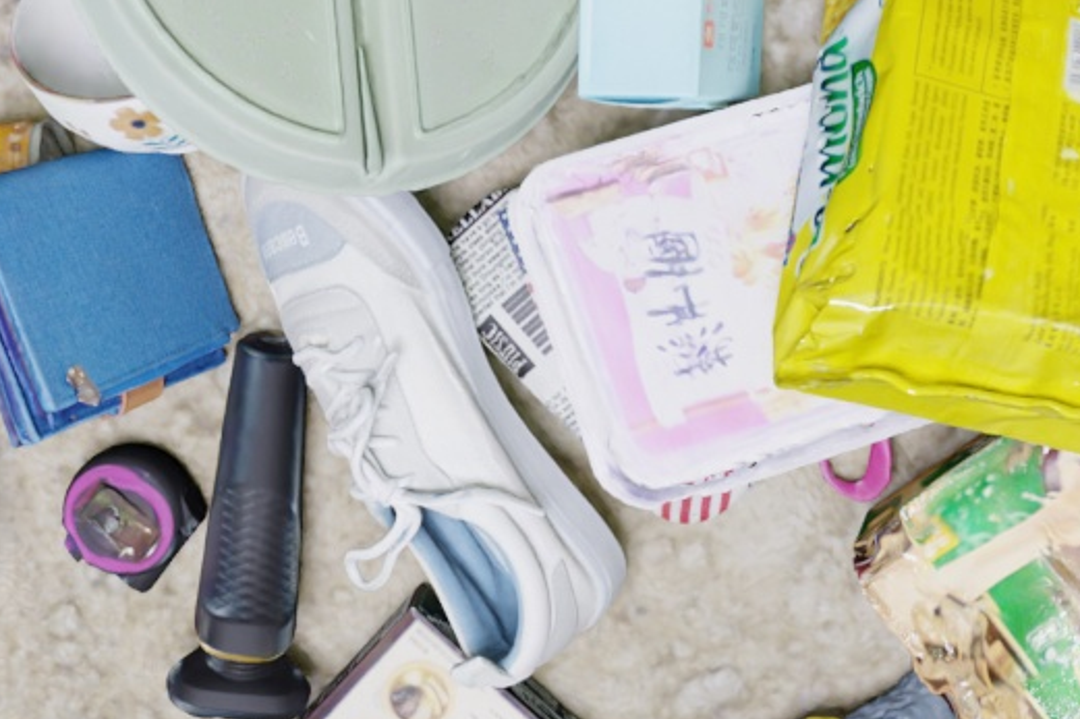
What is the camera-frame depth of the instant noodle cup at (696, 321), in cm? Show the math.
Opposite edges: (644, 130), (765, 479)
Actual span across the line of sight ≈ 14.3 cm
Apparent span = √((765 − 644)² + (479 − 130)²) = 369 px
Focal length ≈ 1900 px
Depth = focal length × actual span / apparent span = 1900 × 14.3 / 369 = 73.6 cm
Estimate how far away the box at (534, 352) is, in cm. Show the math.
Opposite edges: (458, 219), (711, 519)
Actual span across the line of sight ≈ 16.3 cm
Apparent span = √((711 − 458)² + (519 − 219)²) = 392 px
Depth = focal length × actual span / apparent span = 1900 × 16.3 / 392 = 79.0 cm
